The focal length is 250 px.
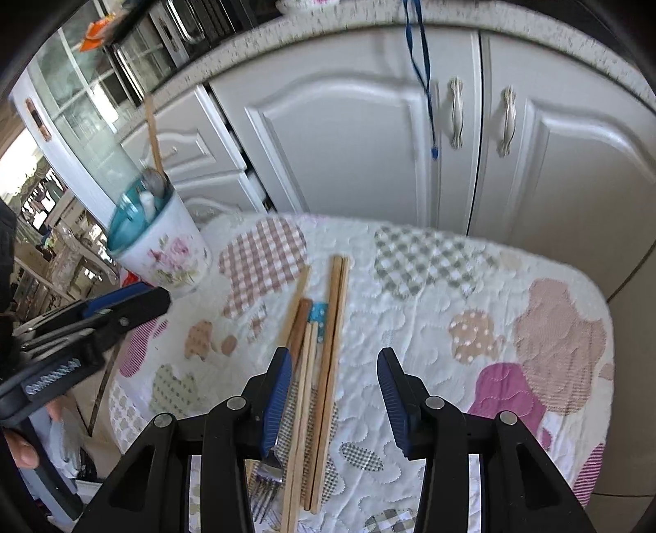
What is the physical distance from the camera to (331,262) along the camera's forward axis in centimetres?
26.3

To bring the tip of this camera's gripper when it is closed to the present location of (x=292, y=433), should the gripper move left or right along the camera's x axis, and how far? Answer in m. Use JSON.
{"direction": "left", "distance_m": 0.032}

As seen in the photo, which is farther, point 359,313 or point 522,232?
point 522,232

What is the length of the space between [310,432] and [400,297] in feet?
0.46

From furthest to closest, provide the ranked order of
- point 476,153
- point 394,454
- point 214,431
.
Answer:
1. point 476,153
2. point 394,454
3. point 214,431

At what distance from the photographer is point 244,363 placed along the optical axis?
0.23 meters

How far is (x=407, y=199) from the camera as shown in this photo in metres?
0.42

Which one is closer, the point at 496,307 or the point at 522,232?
the point at 496,307

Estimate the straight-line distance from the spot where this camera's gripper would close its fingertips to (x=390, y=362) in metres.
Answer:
0.04

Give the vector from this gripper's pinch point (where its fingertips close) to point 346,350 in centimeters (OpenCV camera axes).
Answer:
(1.2, 1.4, 8.2)

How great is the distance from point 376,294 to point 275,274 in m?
0.12

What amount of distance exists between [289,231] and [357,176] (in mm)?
202

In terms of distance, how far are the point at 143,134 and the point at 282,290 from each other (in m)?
0.62

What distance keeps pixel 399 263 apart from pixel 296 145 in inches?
12.39

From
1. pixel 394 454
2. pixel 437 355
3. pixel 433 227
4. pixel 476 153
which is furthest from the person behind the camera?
pixel 433 227

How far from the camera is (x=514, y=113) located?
0.20 meters

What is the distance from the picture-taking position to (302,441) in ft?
0.57

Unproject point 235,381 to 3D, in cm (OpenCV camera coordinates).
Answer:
(-9.1, 8.6, 21.8)

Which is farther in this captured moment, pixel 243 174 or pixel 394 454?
pixel 243 174

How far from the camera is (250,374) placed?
0.22 metres

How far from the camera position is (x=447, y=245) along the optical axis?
9.31 inches

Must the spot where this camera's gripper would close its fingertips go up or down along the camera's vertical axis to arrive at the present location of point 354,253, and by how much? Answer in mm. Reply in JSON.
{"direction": "up", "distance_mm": 76}

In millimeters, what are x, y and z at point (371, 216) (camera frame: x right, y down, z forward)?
(82, -153, 499)

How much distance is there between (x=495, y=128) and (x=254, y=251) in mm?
370

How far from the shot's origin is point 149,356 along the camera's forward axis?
0.26m

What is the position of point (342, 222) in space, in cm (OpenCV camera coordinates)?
(1.3, -8.2, 29.1)

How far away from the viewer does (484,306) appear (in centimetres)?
19.6
